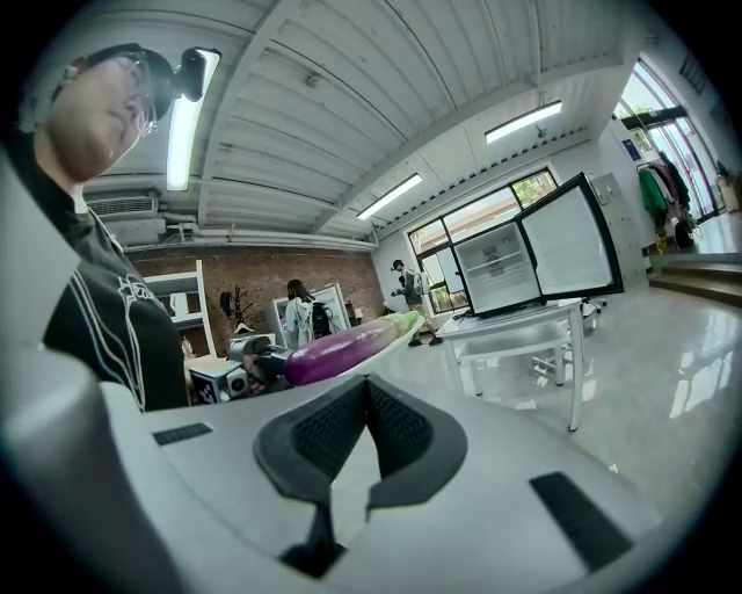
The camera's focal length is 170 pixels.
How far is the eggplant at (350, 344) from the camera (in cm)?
18.0
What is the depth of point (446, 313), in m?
3.561
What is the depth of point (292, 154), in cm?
156.7
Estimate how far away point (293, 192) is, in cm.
216.9
